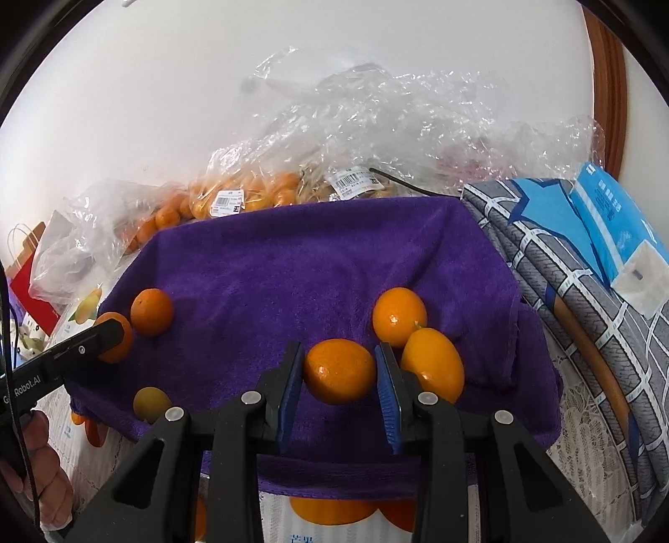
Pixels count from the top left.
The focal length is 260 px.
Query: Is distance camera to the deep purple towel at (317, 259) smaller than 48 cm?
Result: yes
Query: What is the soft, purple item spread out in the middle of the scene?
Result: It is a purple towel.
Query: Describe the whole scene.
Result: A purple towel is spread over a patterned surface, with several orange fruits and one greenish one lying on it. Clear plastic bags holding more orange fruit sit behind it against a pale wall, and a grey patterned fabric item with a blue packet on it is at the right. The black jaws of a gripper reach in from the bottom, and some fingertips show at the left edge.
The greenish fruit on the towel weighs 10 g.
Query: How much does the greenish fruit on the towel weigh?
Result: 10 g
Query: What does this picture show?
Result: A black two-fingered gripper reaches over a purple towel with several small orange citrus fruits on it, with clear plastic bags of more fruit behind.
